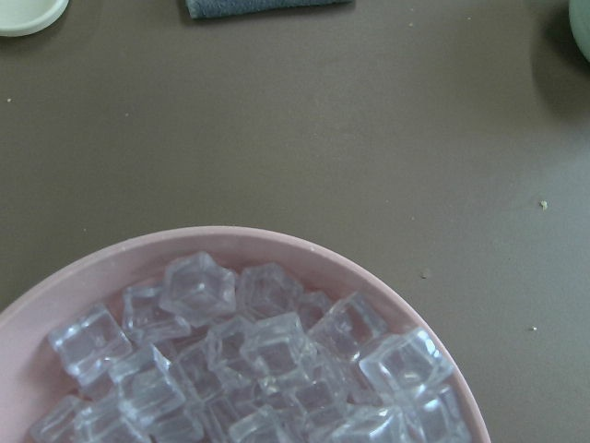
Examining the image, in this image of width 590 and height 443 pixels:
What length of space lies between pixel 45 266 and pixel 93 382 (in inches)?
3.77

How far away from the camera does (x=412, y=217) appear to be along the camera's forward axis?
27.8 cm

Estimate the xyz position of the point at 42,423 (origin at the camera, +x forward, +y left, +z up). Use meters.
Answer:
(0.184, 0.110, -0.088)

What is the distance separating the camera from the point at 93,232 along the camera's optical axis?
0.252 meters

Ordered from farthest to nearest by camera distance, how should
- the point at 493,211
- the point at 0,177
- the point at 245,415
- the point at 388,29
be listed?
1. the point at 388,29
2. the point at 493,211
3. the point at 0,177
4. the point at 245,415

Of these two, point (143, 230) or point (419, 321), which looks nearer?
point (419, 321)

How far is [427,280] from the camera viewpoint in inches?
10.60

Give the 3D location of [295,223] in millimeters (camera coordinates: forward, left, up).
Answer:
(268, 0, -2)

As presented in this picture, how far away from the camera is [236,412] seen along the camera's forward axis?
0.184m

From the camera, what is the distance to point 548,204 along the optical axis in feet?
0.955

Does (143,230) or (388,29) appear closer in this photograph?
(143,230)

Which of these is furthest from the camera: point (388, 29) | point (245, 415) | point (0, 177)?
point (388, 29)

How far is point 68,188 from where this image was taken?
0.257 m

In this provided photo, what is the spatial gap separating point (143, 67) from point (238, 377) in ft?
0.684

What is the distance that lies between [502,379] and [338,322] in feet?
0.474

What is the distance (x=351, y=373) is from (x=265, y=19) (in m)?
0.242

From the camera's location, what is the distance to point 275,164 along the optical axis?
0.904ft

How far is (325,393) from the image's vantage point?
177mm

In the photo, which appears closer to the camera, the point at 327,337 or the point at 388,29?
the point at 327,337

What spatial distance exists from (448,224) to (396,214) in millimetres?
35

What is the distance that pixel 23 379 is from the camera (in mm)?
172

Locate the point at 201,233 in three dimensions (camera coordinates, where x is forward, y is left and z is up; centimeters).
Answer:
(16.1, 3.6, -0.5)

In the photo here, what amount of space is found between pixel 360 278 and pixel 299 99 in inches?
6.47
